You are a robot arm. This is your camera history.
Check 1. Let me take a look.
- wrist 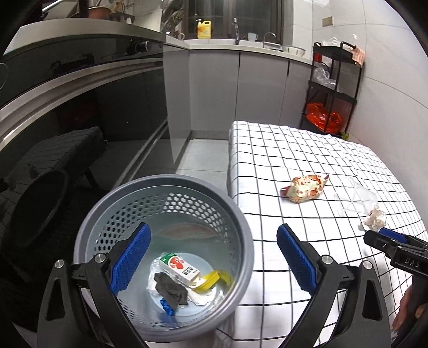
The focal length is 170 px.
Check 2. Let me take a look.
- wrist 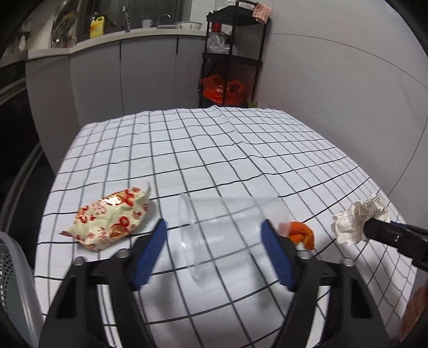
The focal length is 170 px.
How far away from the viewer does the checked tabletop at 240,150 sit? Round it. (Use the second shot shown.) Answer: 12 inches, roughly.
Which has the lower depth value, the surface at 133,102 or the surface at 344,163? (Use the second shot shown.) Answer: The nearer one is the surface at 344,163.
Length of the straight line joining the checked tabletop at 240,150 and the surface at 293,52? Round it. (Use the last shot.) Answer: approx 24 inches
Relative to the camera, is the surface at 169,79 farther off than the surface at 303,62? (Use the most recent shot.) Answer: Yes
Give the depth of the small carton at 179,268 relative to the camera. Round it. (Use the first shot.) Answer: The camera is 14 inches from the small carton at 179,268.
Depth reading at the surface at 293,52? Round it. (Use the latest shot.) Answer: Approximately 19 inches.
